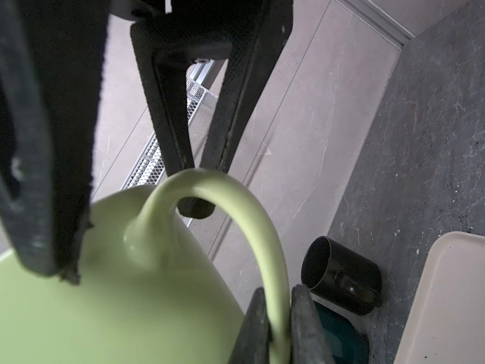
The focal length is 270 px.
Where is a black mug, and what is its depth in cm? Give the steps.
Location: (339, 276)
Endpoints: (305, 257), (380, 296)
Size in pixels = √((380 - 305)² + (296 - 257)²) = 85 px
Actual size ≈ 12.5 cm
Distance from the camera = focal length · actual size / size in pixels = 270 · 12.5 / 85 = 39.7 cm
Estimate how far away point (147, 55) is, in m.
0.11
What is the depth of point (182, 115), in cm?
11.0
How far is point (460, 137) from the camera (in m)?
0.40
